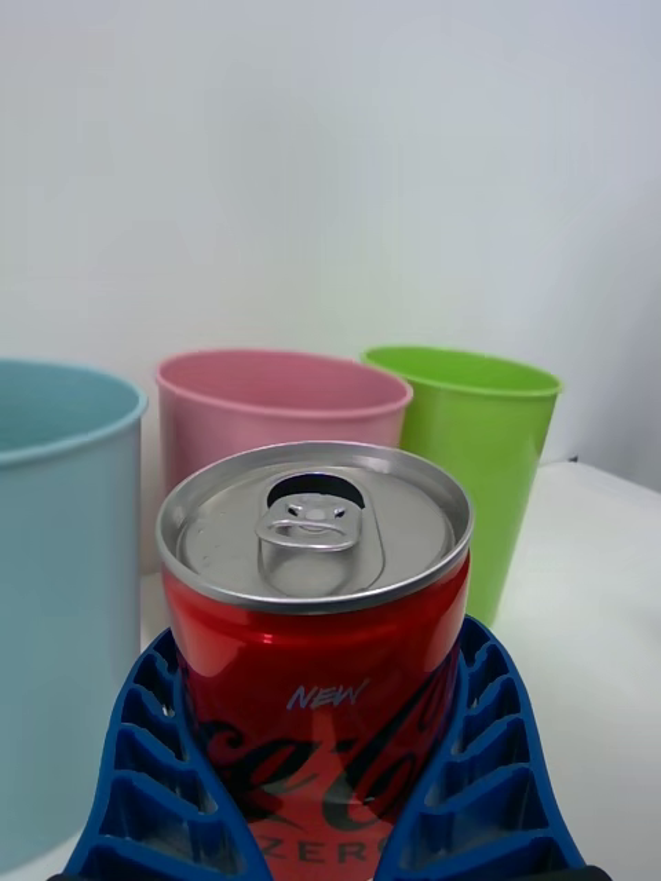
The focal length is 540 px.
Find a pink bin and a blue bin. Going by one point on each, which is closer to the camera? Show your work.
Pink bin: pixel (203, 408), depth ≈ 28.6 cm
Blue bin: pixel (69, 460), depth ≈ 20.9 cm
Compare the depths: 20.9 < 28.6
Closer: blue bin
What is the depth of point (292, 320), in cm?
49.5
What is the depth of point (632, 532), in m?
0.67
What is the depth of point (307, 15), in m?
0.43
